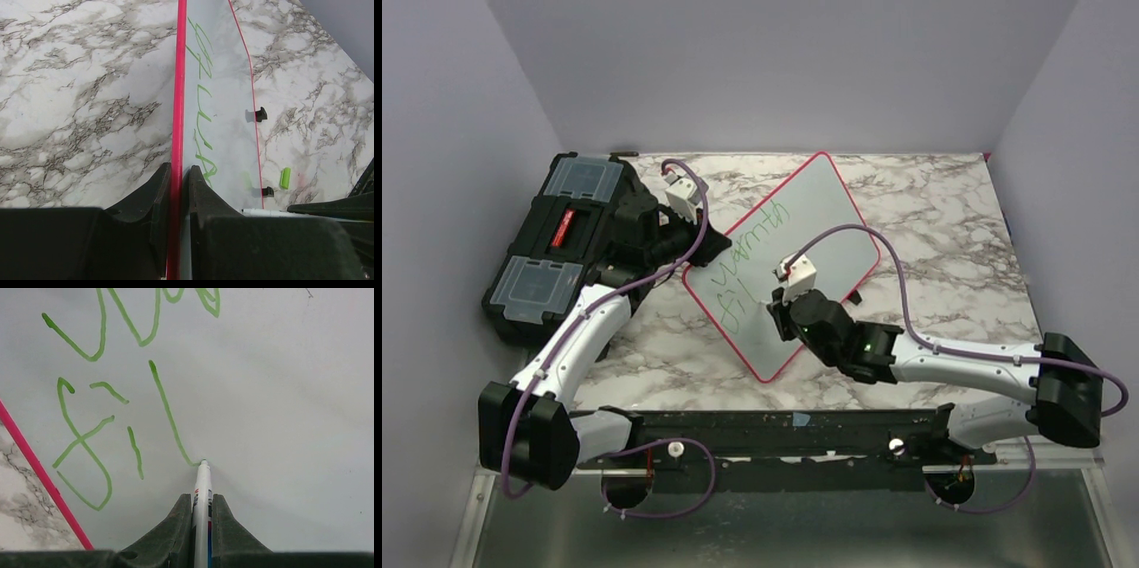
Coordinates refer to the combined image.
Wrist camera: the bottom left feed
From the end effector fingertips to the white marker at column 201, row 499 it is 1.4 cm.
